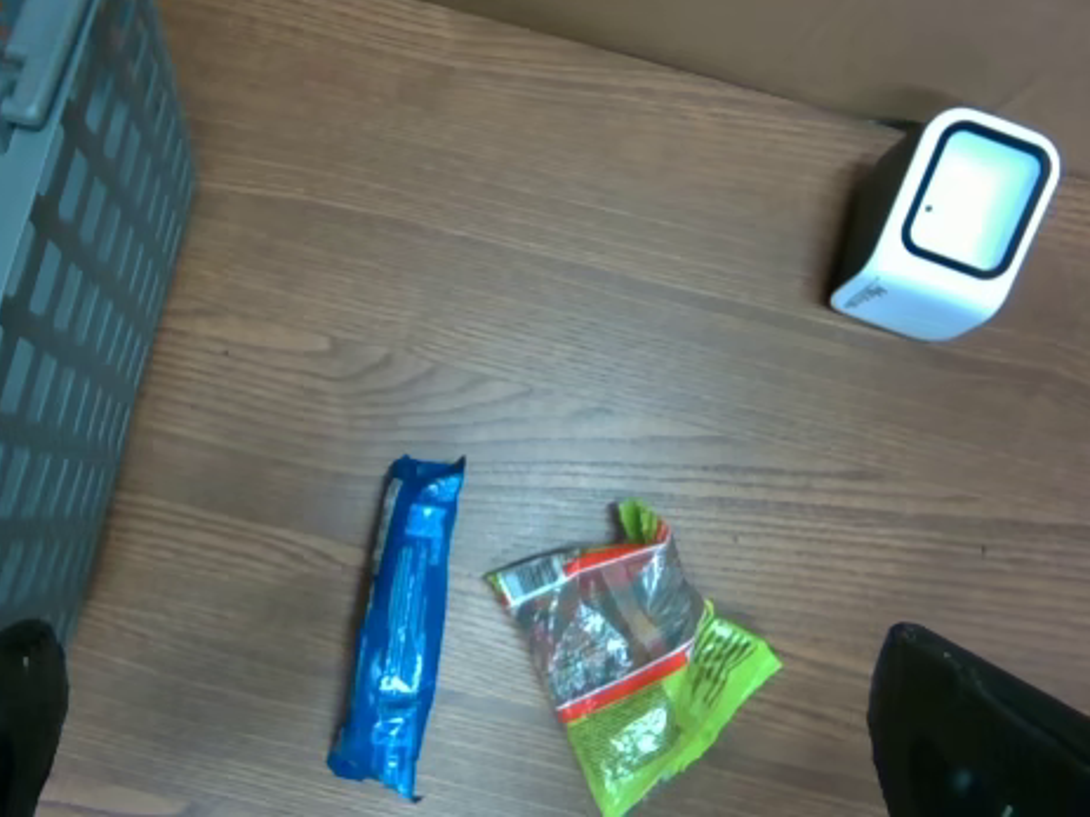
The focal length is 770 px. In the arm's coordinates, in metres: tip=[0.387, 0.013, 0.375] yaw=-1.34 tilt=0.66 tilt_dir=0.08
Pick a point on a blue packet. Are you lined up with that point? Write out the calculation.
Blue packet: at (377, 745)
Spot straight below the gripper: (379, 571)
Offset right in the image: about 0.002 m
Offset up in the image: about -0.093 m
Image right, in the arm's axes = (cos(yaw), sin(yaw)) = (cos(-1.34), sin(-1.34)) = (0.229, -0.973)
Image up, in the arm's axes = (-sin(yaw), cos(yaw)) = (0.973, 0.229)
Move = offset right * image right + offset up * image up = 0.002 * (0.229, -0.973) + (-0.093) * (0.973, 0.229) = (-0.090, -0.023) m
Goal = tip + move = (0.387, 0.013) + (-0.090, -0.023) = (0.297, -0.010) m
Length of the move = sqrt((-0.090)^2 + (-0.023)^2) = 0.093 m
Lined up (within 0.02 m)? 0.093 >= 0.02, so no
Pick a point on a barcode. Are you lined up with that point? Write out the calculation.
Barcode: at (530, 578)
Spot straight below the gripper: (379, 571)
Offset right in the image: about 0.090 m
Offset up in the image: about -0.003 m
Image right, in the arm's axes = (cos(yaw), sin(yaw)) = (cos(-1.34), sin(-1.34)) = (0.229, -0.973)
Image up, in the arm's axes = (-sin(yaw), cos(yaw)) = (0.973, 0.229)
Move = offset right * image right + offset up * image up = 0.090 * (0.229, -0.973) + (-0.003) * (0.973, 0.229) = (0.018, -0.088) m
Goal = tip + move = (0.387, 0.013) + (0.018, -0.088) = (0.405, -0.075) m
Length of the move = sqrt(0.018^2 + (-0.088)^2) = 0.090 m
Lined up (within 0.02 m)? 0.090 >= 0.02, so no
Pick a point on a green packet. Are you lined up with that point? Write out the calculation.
Green packet: at (655, 667)
Spot straight below the gripper: (379, 571)
Offset right in the image: about 0.158 m
Offset up in the image: about -0.052 m
Image right, in the arm's axes = (cos(yaw), sin(yaw)) = (cos(-1.34), sin(-1.34)) = (0.229, -0.973)
Image up, in the arm's axes = (-sin(yaw), cos(yaw)) = (0.973, 0.229)
Move = offset right * image right + offset up * image up = 0.158 * (0.229, -0.973) + (-0.052) * (0.973, 0.229) = (-0.014, -0.166) m
Goal = tip + move = (0.387, 0.013) + (-0.014, -0.166) = (0.373, -0.153) m
Length of the move = sqrt((-0.014)^2 + (-0.166)^2) = 0.167 m
Lined up (within 0.02 m)? 0.167 >= 0.02, so no
